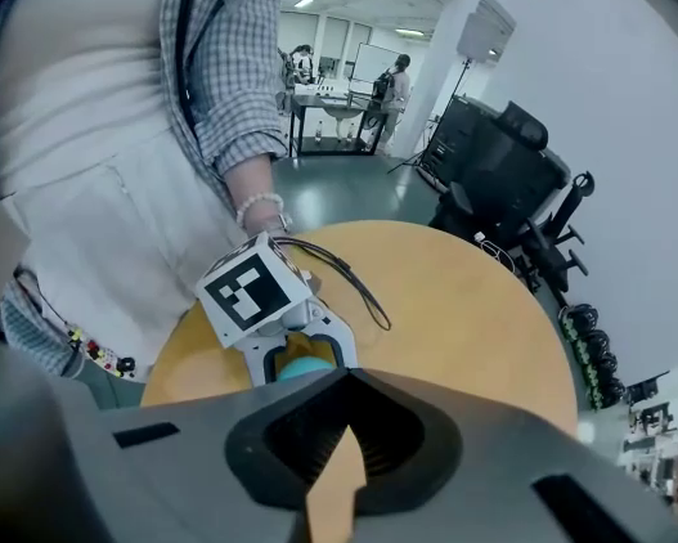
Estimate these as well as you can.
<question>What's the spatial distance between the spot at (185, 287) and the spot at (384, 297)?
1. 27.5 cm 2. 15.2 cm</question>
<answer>1</answer>
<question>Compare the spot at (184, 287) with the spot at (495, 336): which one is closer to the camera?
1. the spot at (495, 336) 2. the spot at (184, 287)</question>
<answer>2</answer>
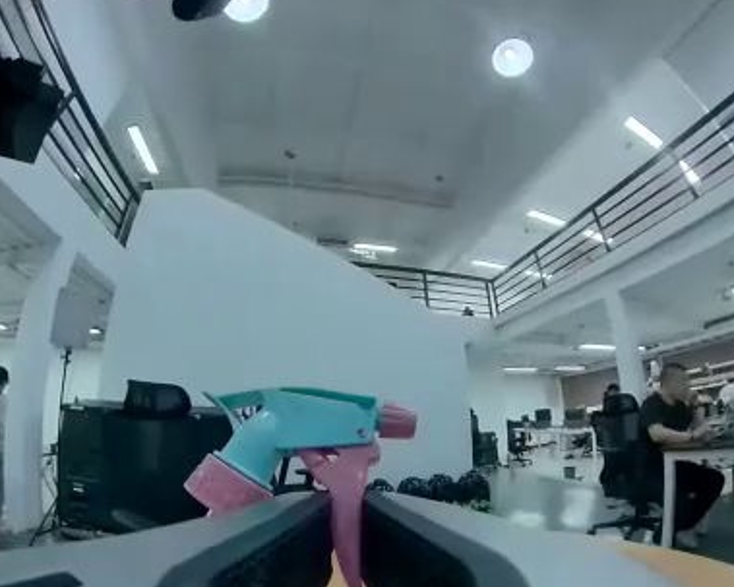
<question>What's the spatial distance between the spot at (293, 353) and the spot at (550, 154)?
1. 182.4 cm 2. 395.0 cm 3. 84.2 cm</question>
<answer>2</answer>
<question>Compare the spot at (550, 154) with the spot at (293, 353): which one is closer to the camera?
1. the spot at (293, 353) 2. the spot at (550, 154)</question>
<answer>1</answer>
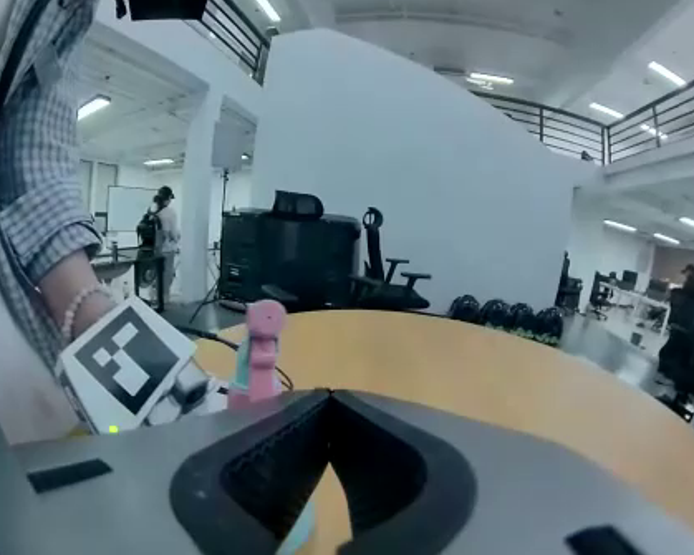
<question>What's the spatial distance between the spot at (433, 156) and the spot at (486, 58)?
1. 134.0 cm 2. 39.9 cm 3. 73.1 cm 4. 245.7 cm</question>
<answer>4</answer>
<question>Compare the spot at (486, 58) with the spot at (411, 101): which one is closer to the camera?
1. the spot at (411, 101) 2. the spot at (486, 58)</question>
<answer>1</answer>
